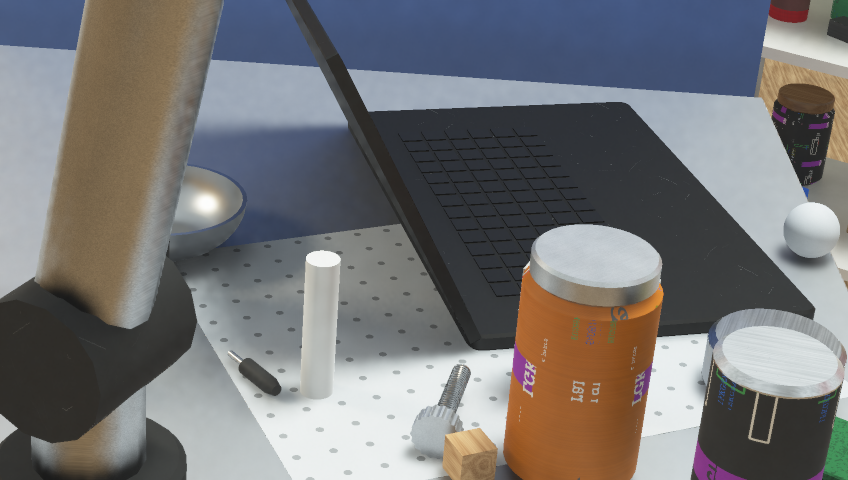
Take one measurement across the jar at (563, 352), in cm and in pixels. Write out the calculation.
Actual size ≈ 7.5 cm
Opposite edges: (514, 347), (652, 362)
Size in the image = √((652 - 514)² + (362 - 347)²) = 139 px
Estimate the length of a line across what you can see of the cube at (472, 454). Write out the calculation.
Actual size ≈ 3.0 cm
Opposite edges: (443, 454), (496, 454)
Size in the image = 496 - 443 = 53 px
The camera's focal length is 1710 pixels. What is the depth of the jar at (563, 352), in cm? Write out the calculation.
Depth = focal length · actual size / size in the image = 1710 · 7.5 / 139 = 92.3 cm
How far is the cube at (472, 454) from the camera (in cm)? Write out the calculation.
Depth = focal length · actual size / size in the image = 1710 · 3.0 / 53 = 96.8 cm
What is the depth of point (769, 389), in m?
0.84
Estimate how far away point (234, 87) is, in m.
1.43
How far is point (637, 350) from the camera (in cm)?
90.6
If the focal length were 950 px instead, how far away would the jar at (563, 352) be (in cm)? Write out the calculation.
Depth = focal length · actual size / size in the image = 950 · 7.5 / 139 = 51.3 cm
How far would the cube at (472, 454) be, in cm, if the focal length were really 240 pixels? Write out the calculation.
Depth = focal length · actual size / size in the image = 240 · 3.0 / 53 = 13.6 cm
